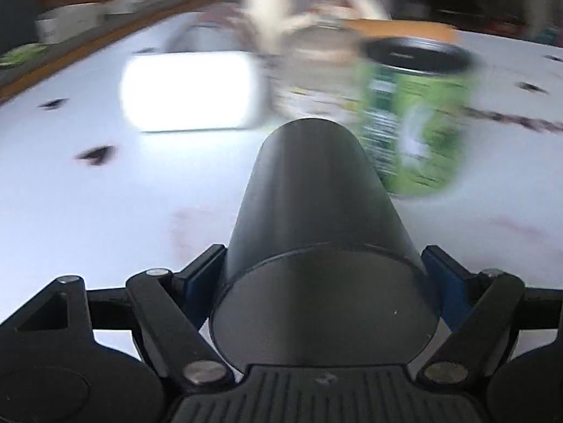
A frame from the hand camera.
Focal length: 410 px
[request] The green illustrated tin can near (x=415, y=85) — how wide is it in reality?
(A) 1 centimeter (B) 2 centimeters (C) 6 centimeters (D) 4 centimeters
[reply] (C)
